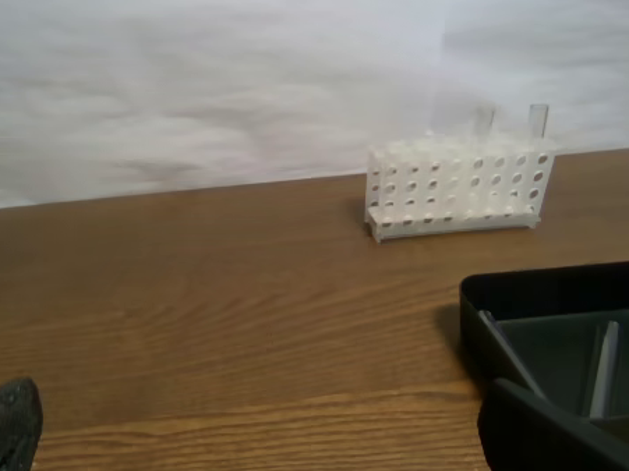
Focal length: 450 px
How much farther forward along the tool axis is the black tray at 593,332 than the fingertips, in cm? 22.4 cm or so.
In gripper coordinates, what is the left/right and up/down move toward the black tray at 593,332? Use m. It's 0.247 m to the right and 0.144 m down in the gripper's frame.
